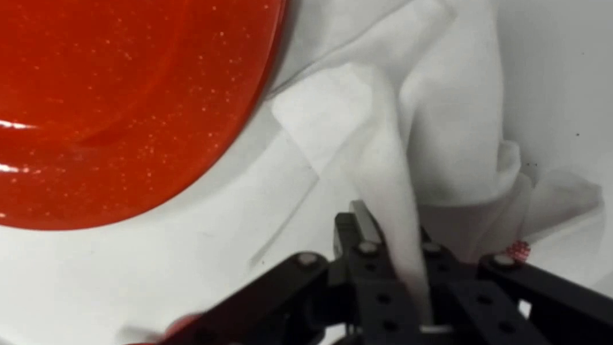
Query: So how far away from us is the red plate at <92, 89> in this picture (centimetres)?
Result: 19.4
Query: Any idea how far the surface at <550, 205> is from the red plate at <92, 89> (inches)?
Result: 8.5
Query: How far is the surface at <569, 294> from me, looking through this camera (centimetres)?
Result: 10.9
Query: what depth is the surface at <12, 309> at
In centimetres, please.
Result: 26.6
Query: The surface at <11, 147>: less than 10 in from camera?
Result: yes
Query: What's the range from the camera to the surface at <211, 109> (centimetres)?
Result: 18.2
